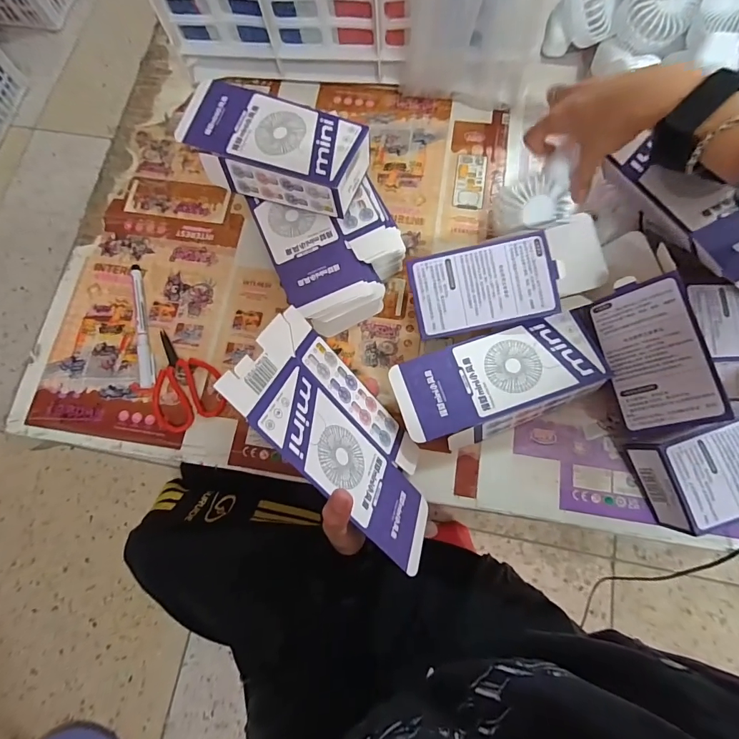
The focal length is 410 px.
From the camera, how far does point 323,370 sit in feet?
1.162

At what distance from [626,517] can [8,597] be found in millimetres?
1434

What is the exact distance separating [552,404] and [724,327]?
174 mm

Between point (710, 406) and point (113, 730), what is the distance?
54.38 inches

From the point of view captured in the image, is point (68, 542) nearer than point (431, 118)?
No

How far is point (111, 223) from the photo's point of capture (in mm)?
493

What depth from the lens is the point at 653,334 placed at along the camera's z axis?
1.191 ft

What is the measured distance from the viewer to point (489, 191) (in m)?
0.488

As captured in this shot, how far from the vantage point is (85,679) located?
1.026 metres

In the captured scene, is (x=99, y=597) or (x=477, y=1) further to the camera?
(x=99, y=597)

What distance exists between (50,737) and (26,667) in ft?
0.563

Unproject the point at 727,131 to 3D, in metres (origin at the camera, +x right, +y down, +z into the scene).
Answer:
(0.238, -0.158, 0.273)

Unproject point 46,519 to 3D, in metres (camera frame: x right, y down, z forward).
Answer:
(-0.879, 0.407, 1.117)

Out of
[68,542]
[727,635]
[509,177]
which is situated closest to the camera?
[509,177]

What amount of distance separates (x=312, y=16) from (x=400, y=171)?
0.611 feet

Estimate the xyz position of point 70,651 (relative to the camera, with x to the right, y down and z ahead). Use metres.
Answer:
(-0.751, 0.708, 1.031)

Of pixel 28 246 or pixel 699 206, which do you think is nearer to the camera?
pixel 699 206

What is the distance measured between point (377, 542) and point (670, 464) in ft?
0.842

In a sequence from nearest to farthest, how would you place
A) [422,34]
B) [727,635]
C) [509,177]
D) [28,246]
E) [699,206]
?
[699,206] → [422,34] → [509,177] → [727,635] → [28,246]

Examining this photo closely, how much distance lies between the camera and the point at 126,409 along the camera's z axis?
434mm

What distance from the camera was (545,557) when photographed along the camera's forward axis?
3.341 ft

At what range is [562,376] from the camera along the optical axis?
1.235 feet

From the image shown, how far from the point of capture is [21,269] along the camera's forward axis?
1322mm
